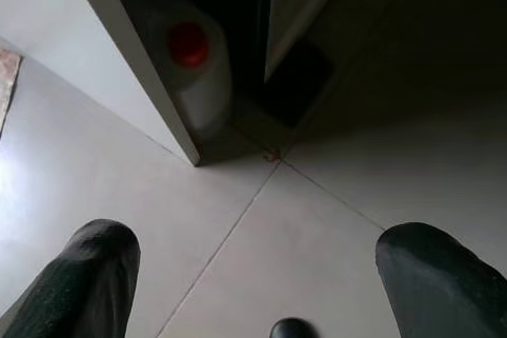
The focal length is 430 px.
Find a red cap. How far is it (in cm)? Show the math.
Pixel: (188, 41)
Endpoints: (188, 22), (188, 66)
Apparent size = 66 - 22 = 44 px
Physical size ≈ 4.4 cm
Depth = focal length · physical size / apparent size = 430 · 4.4 / 44 = 43.0 cm
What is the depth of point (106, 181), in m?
0.693
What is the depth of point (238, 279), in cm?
67.4
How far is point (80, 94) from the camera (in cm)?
70.8
